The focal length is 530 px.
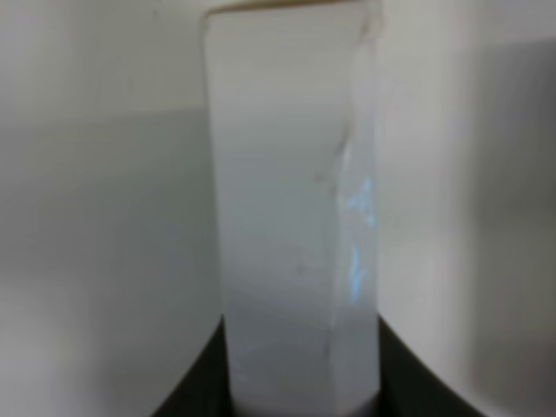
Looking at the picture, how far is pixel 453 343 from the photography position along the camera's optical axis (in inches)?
7.01

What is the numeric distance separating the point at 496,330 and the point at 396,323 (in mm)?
33

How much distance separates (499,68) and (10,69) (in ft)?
0.512

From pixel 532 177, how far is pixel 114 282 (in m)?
0.142

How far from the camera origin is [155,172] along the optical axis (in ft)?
0.565

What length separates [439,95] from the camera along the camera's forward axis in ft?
0.561

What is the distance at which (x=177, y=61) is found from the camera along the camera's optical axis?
169 mm

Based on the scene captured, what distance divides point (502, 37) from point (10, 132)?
160 millimetres

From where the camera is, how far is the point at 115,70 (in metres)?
0.169

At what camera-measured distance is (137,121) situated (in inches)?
6.73

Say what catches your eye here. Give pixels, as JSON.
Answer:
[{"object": "white box", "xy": [287, 225]}]

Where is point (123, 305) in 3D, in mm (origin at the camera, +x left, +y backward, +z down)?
(53, -176, 31)

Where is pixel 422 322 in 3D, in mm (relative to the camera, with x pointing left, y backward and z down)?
(-47, -177, 37)

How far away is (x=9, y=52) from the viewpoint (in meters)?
0.169

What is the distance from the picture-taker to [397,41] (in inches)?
6.67
